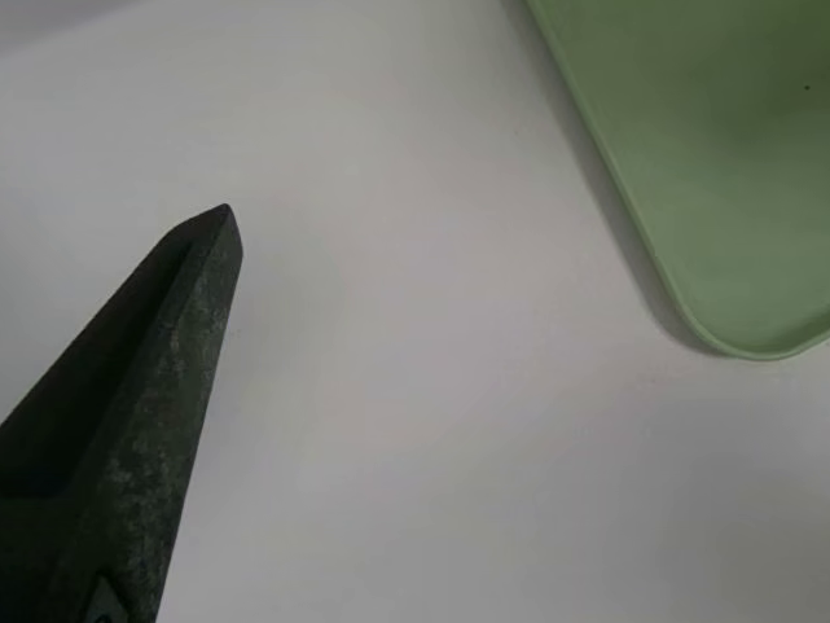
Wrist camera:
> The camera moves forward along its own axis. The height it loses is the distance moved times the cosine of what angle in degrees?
3°.
